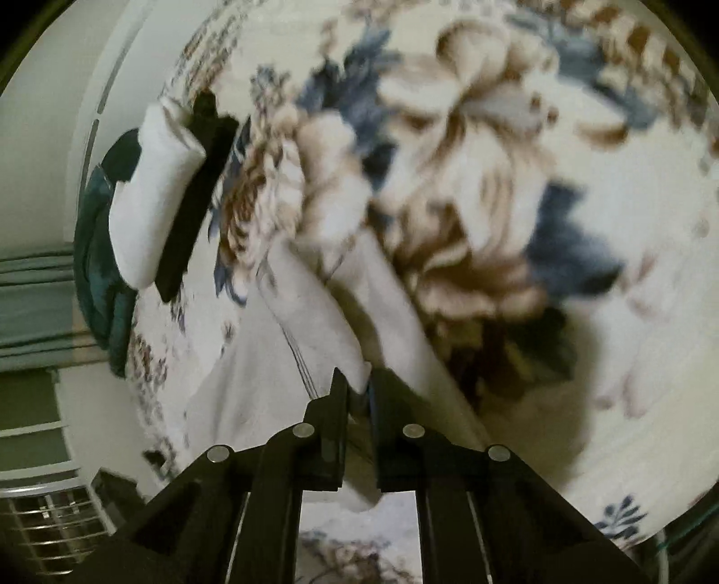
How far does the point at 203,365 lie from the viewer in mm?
352

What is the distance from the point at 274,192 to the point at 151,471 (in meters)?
1.17

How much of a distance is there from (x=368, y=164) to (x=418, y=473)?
0.17 meters

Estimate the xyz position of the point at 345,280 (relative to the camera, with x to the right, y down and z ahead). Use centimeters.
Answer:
(-0.8, -1.5, 16.8)

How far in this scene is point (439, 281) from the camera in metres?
0.15

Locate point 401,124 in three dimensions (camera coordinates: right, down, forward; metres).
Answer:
(0.028, -0.116, 0.149)

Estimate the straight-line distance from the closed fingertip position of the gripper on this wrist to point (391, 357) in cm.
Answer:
2.3

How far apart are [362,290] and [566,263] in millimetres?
115

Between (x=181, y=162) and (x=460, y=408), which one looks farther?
(x=181, y=162)

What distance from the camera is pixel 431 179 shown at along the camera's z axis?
0.14 m

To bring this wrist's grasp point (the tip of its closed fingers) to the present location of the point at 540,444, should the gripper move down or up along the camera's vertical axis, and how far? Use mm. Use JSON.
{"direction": "down", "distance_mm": 44}

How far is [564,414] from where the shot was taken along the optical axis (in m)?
0.11

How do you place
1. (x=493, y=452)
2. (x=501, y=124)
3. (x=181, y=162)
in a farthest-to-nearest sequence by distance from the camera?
1. (x=181, y=162)
2. (x=501, y=124)
3. (x=493, y=452)

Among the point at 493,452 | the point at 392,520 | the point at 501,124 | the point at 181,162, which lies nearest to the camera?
the point at 493,452

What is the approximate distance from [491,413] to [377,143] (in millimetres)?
181

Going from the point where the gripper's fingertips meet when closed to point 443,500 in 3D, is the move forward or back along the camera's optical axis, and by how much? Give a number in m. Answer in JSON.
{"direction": "back", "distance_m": 0.079}

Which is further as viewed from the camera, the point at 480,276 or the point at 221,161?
the point at 221,161

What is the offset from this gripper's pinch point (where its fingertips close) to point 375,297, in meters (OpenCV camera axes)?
(0.008, -0.040, 0.028)

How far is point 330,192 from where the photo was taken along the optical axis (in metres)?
0.19

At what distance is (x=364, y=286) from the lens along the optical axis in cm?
16.3

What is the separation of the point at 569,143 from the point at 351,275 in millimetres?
152

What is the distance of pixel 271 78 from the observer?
22.2cm

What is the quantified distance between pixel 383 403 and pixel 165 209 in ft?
1.17

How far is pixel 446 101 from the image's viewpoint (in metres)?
0.13

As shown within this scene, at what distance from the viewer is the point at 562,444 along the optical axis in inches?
4.28

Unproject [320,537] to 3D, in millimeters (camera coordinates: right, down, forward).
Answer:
(-45, 279, 239)

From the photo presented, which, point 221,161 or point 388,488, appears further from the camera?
point 221,161
